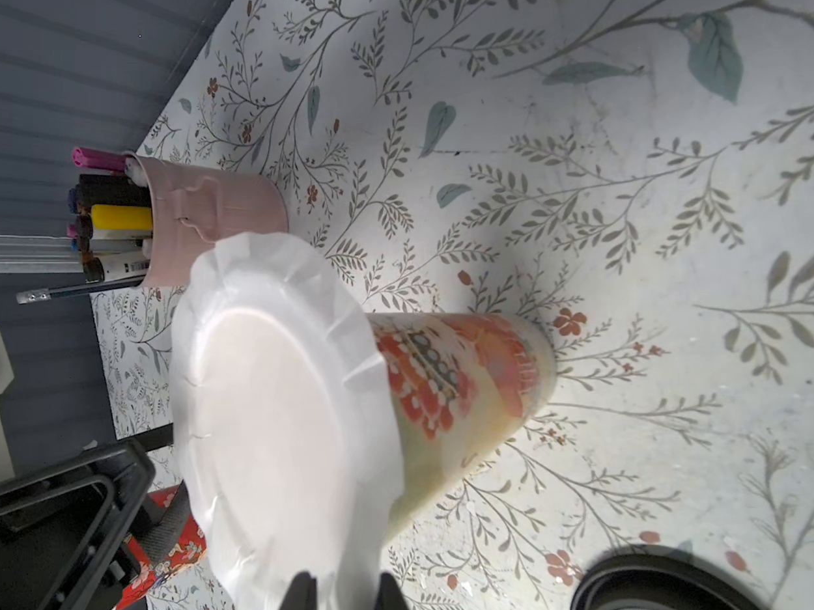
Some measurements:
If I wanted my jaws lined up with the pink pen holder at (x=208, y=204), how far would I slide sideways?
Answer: Left 107 millimetres.
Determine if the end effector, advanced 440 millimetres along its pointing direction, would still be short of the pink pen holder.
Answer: Nope.
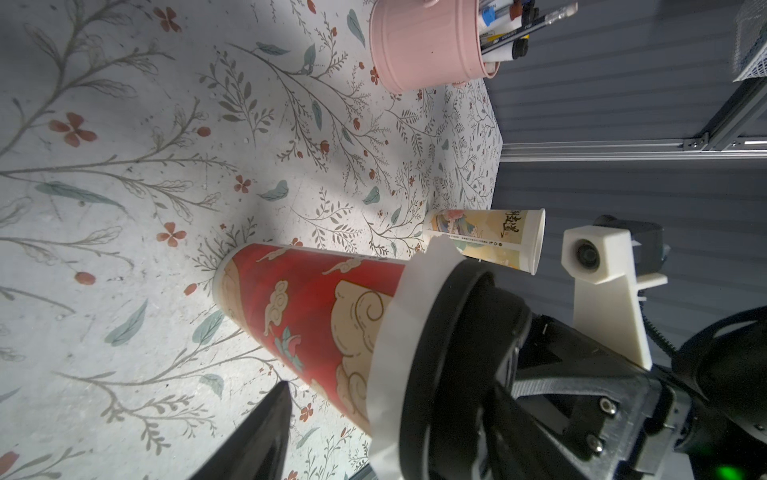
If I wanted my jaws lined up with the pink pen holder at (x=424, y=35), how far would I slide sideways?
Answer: Right 40 millimetres.
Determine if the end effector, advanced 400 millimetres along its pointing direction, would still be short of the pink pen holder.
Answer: Nope.
